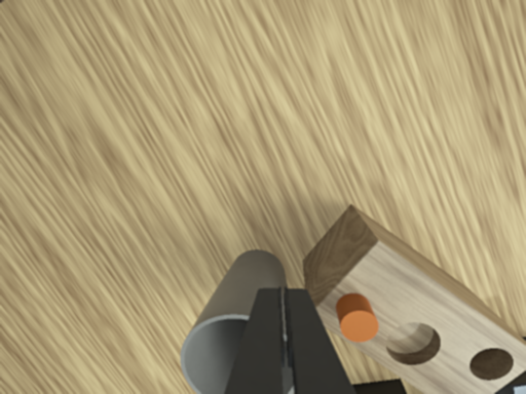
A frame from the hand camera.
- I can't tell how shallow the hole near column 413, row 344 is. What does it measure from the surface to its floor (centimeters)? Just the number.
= 0.8
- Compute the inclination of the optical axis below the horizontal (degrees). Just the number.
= 74
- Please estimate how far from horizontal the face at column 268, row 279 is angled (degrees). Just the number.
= 84
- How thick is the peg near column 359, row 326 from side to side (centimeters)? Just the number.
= 1.8
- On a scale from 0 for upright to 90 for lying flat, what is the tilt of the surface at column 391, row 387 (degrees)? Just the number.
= 0
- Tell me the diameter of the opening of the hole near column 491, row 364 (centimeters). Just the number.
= 2.2
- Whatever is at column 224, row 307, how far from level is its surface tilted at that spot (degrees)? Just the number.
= 85
